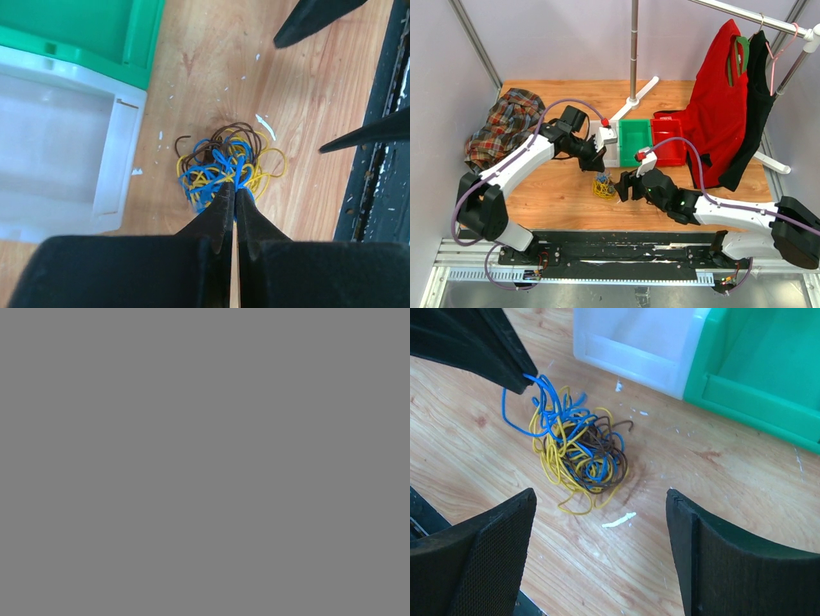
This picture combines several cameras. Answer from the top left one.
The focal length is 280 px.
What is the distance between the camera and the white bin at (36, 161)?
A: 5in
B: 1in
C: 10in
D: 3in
C
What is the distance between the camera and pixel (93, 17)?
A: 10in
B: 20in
A
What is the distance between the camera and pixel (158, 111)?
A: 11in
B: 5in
A
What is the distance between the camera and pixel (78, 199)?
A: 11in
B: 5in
A
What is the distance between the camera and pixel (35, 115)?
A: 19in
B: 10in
B
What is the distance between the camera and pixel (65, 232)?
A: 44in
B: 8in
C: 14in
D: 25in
B
